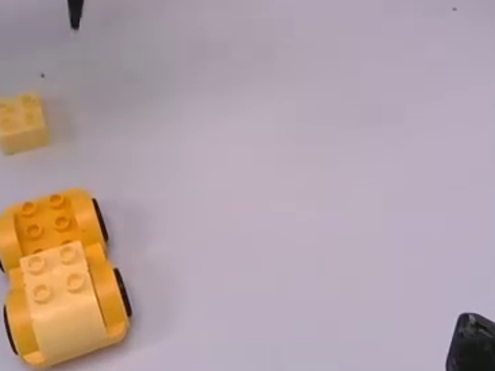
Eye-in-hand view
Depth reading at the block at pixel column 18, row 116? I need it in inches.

About 13.8 in.

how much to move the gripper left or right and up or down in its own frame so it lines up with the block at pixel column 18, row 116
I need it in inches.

Aligning the claw with the block at pixel column 18, row 116 in the gripper's own frame takes 4.5 in left and 2.3 in down.

